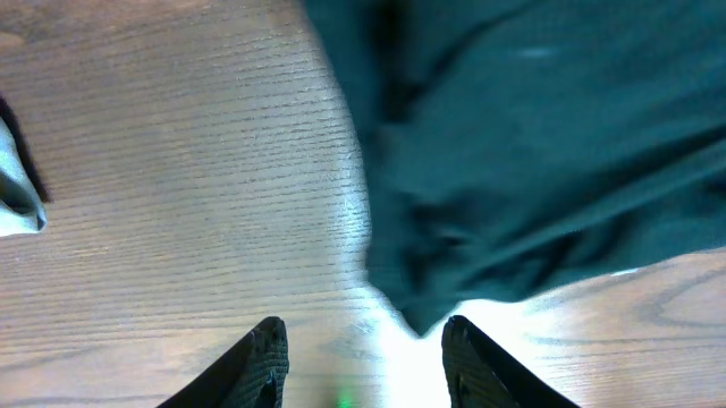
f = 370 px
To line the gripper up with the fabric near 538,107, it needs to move 8 cm right.
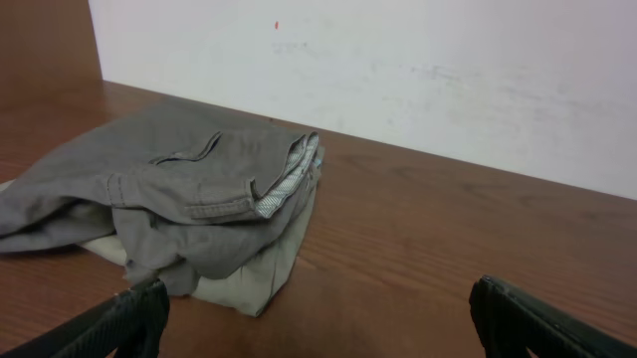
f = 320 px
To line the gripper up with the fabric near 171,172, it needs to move 12 cm left.
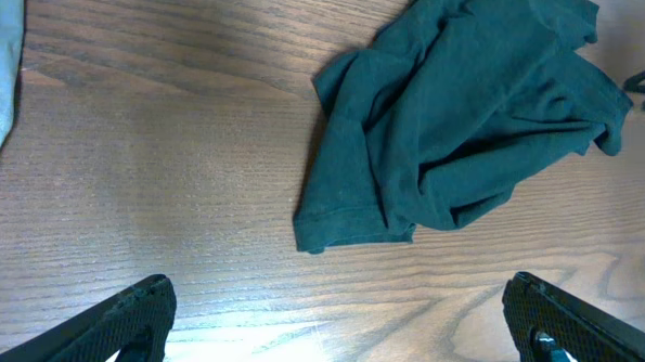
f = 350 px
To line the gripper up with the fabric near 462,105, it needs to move 12 cm right.
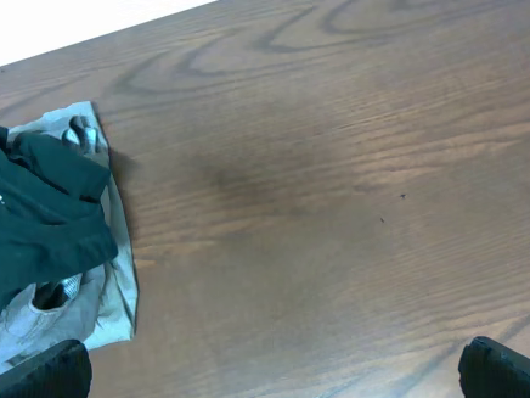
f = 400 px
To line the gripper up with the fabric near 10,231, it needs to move 24 cm left.
